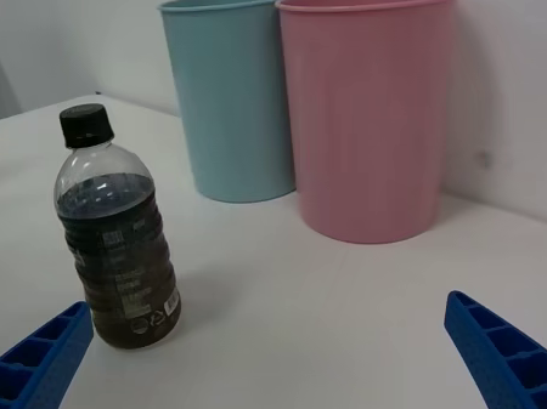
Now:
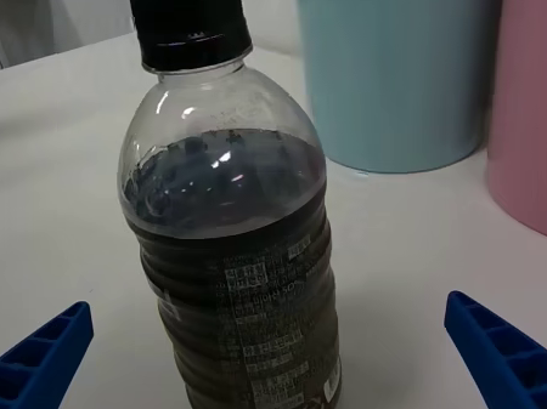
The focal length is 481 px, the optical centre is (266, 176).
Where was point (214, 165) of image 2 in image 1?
[97, 189]
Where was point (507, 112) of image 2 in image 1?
[297, 161]
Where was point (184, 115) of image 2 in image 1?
[84, 167]
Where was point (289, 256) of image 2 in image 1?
[134, 228]
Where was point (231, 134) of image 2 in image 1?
[104, 174]
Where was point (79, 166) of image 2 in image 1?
[24, 207]
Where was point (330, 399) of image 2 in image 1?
[169, 314]
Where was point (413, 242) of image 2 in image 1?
[245, 243]
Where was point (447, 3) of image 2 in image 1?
[261, 96]
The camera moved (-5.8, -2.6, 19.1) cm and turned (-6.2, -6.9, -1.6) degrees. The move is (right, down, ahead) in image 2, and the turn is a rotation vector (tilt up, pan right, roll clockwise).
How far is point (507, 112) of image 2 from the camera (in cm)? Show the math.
Match in image 1: (297, 161)
Lens distortion: small
Corrected for the turn = (297, 161) rotated by (6.2, 6.9, 1.6) degrees = (358, 110)
Shift in x = 358 - 507 = -149 px
Pixels from centre = 358 - 266 = 92 px
Depth = (focal length * move right - pixels from centre * move ahead) / shift = (481 * (-5.8) - 92 * 19.1) / (-149) = (-2789.8 - 1757.2) / (-149) = -4547 / (-149) = 30.5 cm
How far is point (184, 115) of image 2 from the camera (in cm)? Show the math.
Match in image 1: (84, 167)
Lens distortion: small
Corrected for the turn = (84, 167) rotated by (6.2, 6.9, 1.6) degrees = (147, 112)
Shift in x = 147 - 184 = -37 px
Pixels from centre = 147 - 266 = -119 px
Depth = (focal length * move right - pixels from centre * move ahead) / shift = (481 * (-5.8) - (-119) * 19.1) / (-37) = (-2789.8 - (-2272.9)) / (-37) = -516.9 / (-37) = 14.0 cm
